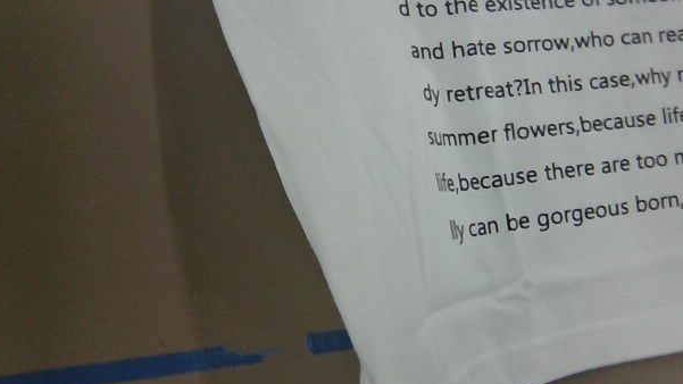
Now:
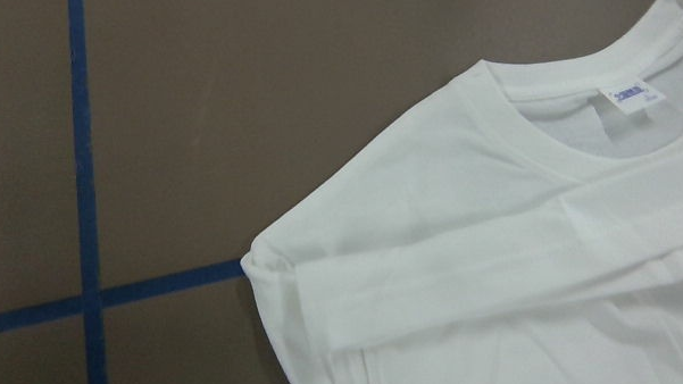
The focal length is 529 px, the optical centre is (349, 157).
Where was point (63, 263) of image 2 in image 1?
out of view
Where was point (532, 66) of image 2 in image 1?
out of view
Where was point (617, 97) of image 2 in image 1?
out of view
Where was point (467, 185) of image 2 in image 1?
out of view
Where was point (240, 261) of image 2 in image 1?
out of view
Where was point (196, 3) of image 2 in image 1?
out of view
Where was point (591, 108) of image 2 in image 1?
out of view
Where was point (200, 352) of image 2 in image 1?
out of view
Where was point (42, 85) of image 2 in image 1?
out of view
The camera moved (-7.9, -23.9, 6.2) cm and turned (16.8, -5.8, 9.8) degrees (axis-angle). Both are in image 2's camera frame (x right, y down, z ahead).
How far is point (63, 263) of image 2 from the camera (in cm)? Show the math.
Same point in image 1: out of view, so can't triangulate
Estimated depth ≈ 28.5 cm
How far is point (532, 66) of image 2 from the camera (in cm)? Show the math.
Same point in image 1: out of view, so can't triangulate
Estimated depth ≈ 33.7 cm
